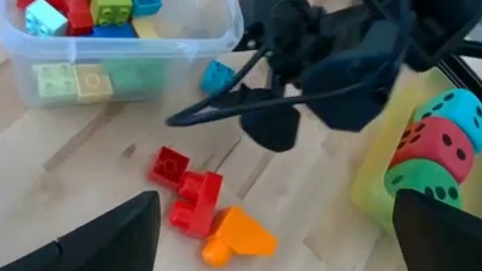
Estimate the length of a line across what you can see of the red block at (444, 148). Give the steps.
Real size ≈ 9.9 cm
Edges: (401, 139), (474, 155)
Size in the image = √((474 − 401)² + (155 − 139)²) = 75 px
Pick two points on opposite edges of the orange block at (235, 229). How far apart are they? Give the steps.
Real size ≈ 4.7 cm
Edges: (230, 208), (241, 254)
Size in the image = √((241 − 230)² + (254 − 208)²) = 47 px
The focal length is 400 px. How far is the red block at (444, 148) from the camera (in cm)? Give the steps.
Distance = focal length × real size ÷ size in the image = 400 × 9.9 ÷ 75 = 52.8 cm
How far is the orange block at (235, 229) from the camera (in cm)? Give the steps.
Distance = focal length × real size ÷ size in the image = 400 × 4.7 ÷ 47 = 40.0 cm
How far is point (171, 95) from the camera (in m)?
0.447
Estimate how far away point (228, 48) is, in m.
0.320
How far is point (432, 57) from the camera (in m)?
0.307
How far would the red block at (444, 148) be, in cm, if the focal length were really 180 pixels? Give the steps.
Distance = focal length × real size ÷ size in the image = 180 × 9.9 ÷ 75 = 23.8 cm
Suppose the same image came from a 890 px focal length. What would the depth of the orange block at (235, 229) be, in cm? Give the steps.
Distance = focal length × real size ÷ size in the image = 890 × 4.7 ÷ 47 = 89.0 cm
